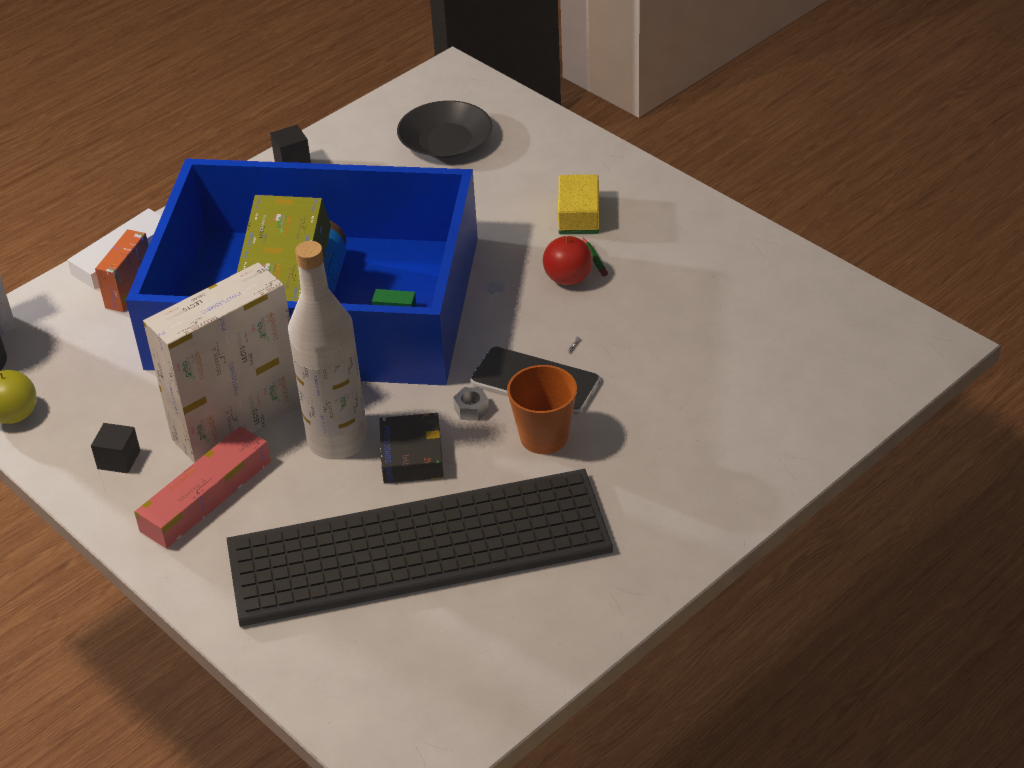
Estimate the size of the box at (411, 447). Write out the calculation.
Physical span ≈ 7.1 cm
Edges: (381, 450), (440, 445)
Span in pixels = √((440 - 381)² + (450 - 445)²) = 59 px
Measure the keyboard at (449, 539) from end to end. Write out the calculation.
Physical span ≈ 43.2 cm
Edges: (233, 582), (599, 510)
Span in pixels = √((599 - 233)² + (582 - 510)²) = 373 px
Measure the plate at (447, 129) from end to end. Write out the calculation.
Physical span ≈ 14.0 cm
Edges: (397, 129), (491, 129)
Span in pixels = 491 - 397 = 94 px
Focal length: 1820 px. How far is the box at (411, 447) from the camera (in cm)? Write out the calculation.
Depth = focal length · physical span / span in pixels = 1820 · 7.1 / 59 = 219.0 cm
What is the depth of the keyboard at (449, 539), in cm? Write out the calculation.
Depth = focal length · physical span / span in pixels = 1820 · 43.2 / 373 = 210.8 cm
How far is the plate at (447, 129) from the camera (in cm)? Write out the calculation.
Depth = focal length · physical span / span in pixels = 1820 · 14.0 / 94 = 271.1 cm
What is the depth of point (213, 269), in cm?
250.7
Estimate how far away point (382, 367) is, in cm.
231.1
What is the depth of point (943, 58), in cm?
401.4
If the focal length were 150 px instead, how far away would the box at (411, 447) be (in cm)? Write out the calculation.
Depth = focal length · physical span / span in pixels = 150 · 7.1 / 59 = 18.1 cm
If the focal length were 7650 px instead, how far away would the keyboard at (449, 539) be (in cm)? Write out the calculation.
Depth = focal length · physical span / span in pixels = 7650 · 43.2 / 373 = 886.0 cm
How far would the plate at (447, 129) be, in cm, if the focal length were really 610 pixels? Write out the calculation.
Depth = focal length · physical span / span in pixels = 610 · 14.0 / 94 = 90.9 cm
